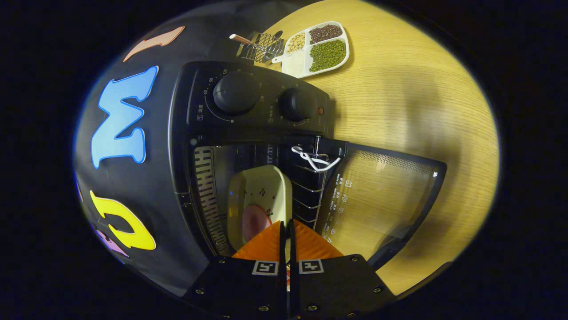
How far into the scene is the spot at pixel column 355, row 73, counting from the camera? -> 138 millimeters
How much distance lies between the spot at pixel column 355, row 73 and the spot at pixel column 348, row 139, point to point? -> 108 millimeters
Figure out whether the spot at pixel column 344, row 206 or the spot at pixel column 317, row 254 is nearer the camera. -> The spot at pixel column 317, row 254
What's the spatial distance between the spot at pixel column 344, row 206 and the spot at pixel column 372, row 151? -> 95 millimeters
